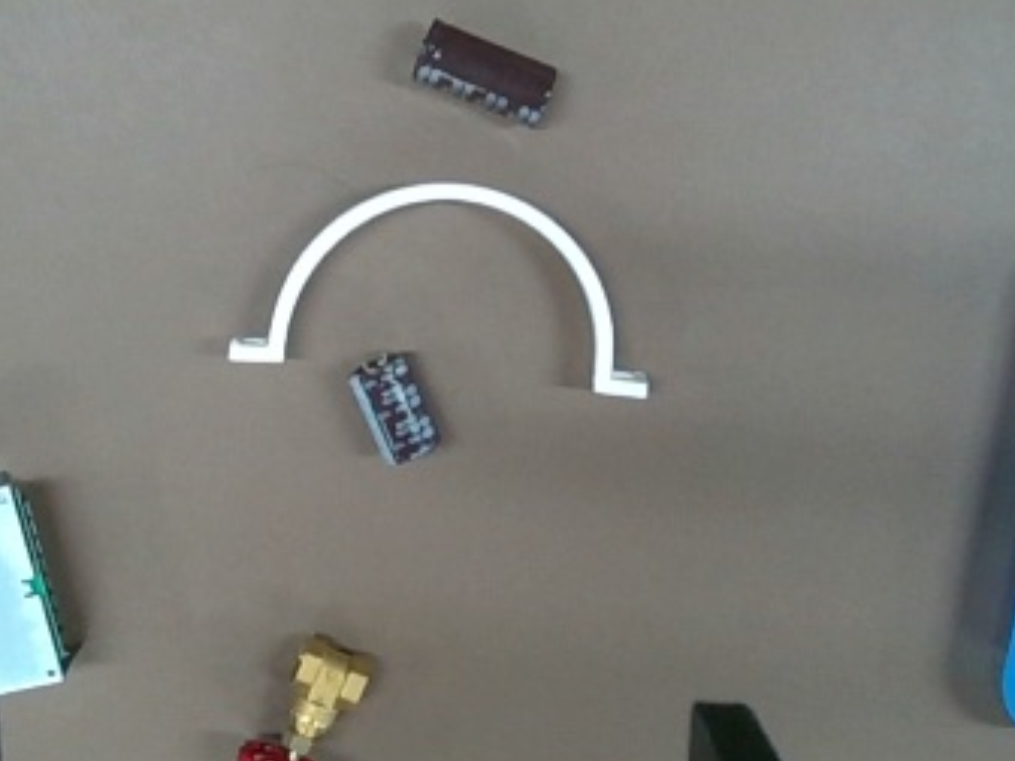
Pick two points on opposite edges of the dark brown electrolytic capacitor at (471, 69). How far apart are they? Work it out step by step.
True size ≈ 6.3 cm
Edge pixels: (422, 49), (551, 101)
Size in pixels = √((551 - 422)² + (101 - 49)²) = 139 px
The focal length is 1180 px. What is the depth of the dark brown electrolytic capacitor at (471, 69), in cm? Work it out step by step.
Depth = focal length × true size / size in pixels = 1180 × 6.3 / 139 = 53.5 cm
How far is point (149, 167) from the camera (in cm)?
55.3
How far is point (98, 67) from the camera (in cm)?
54.4
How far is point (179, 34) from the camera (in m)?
0.544
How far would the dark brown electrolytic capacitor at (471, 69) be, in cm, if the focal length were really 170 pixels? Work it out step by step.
Depth = focal length × true size / size in pixels = 170 × 6.3 / 139 = 7.7 cm
